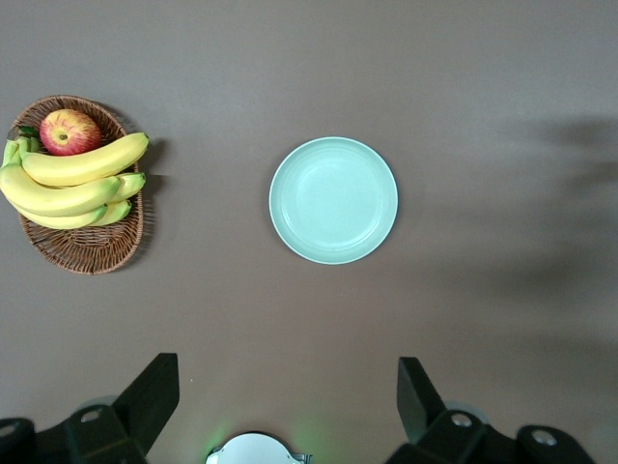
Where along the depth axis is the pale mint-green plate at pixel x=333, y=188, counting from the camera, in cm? About 59.7 cm.
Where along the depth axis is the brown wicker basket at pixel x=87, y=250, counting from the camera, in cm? About 62.9 cm.
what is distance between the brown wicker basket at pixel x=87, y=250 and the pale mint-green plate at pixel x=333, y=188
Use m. About 0.428 m.
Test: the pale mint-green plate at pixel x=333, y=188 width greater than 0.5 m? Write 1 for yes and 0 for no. 0
